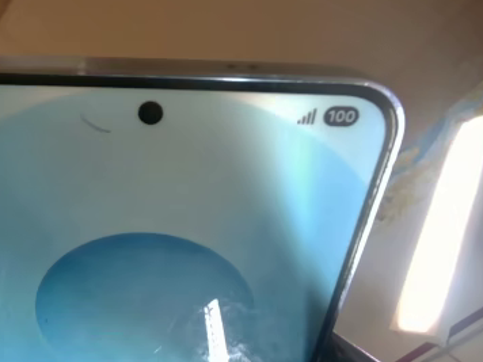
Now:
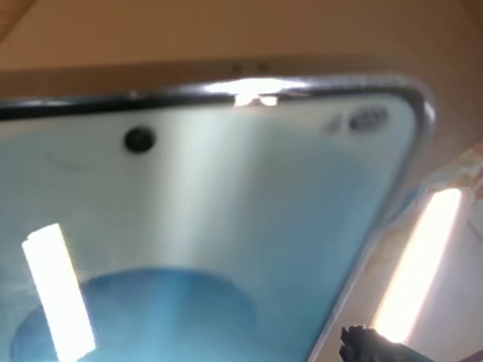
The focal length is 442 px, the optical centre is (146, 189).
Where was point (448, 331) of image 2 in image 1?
out of view
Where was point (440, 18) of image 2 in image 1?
out of view
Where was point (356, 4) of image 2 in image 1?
out of view
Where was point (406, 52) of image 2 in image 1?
out of view
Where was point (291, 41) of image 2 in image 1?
out of view
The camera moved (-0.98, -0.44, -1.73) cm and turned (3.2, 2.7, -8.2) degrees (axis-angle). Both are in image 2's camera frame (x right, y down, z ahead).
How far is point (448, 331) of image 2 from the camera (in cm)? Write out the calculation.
In image 1: out of view, so can't triangulate
Depth by eye ~ 235.1 cm
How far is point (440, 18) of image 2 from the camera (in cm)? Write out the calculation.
In image 1: out of view, so can't triangulate
Depth by eye ~ 77.6 cm
